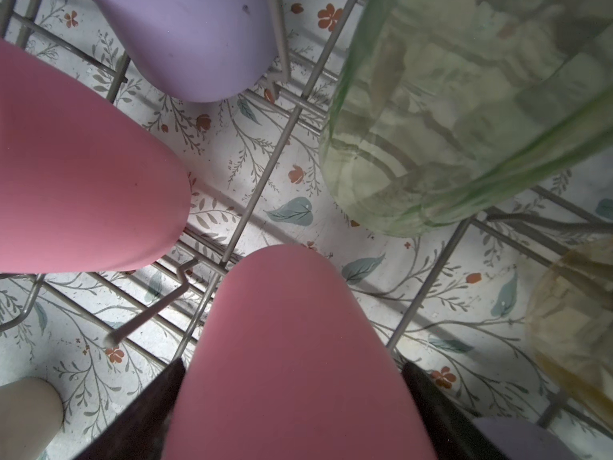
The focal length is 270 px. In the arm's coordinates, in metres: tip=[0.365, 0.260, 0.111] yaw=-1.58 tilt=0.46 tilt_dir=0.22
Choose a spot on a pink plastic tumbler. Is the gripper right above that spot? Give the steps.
Pink plastic tumbler: at (55, 189)
Going straight down, the gripper lands at: (312, 298)
Error right in the image ≈ -0.070 m
Error up in the image ≈ 0.059 m
Image right, in the arm's axes = (cos(yaw), sin(yaw)) = (cos(-1.58), sin(-1.58)) = (-0.009, -1.000)
Image up, in the arm's axes = (-sin(yaw), cos(yaw)) = (1.000, -0.009)
Move = error right × image right + error up × image up = -0.070 × (-0.009, -1.000) + 0.059 × (1.000, -0.009) = (0.060, 0.069) m
Target = tip + move = (0.365, 0.260) + (0.060, 0.069) = (0.425, 0.329) m
Distance to move = √(0.060² + 0.069²) = 0.091 m
Lined up (within 0.02 m)? 0.091 ≥ 0.02, so no
